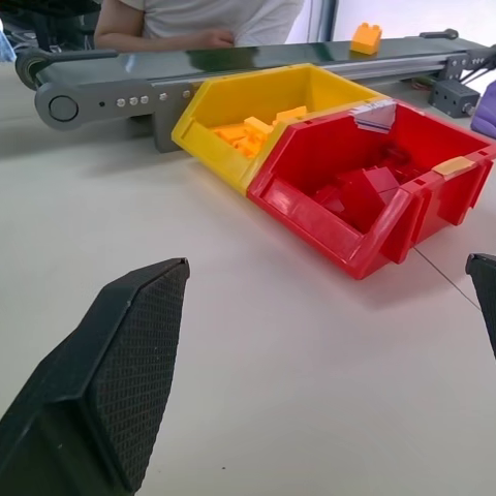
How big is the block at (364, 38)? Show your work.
Real span ≈ 3.7 cm
Endpoints: (354, 36), (381, 42)
Span in the image = √((381 - 354)² + (42 - 36)²) = 28 px
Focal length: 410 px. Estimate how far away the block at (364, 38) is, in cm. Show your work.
Distance from the camera = focal length × real span / span in the image = 410 × 3.7 / 28 = 54.2 cm
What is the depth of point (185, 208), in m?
0.346
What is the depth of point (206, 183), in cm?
38.0
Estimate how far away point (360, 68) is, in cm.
52.6
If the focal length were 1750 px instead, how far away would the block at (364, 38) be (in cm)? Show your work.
Distance from the camera = focal length × real span / span in the image = 1750 × 3.7 / 28 = 231.2 cm
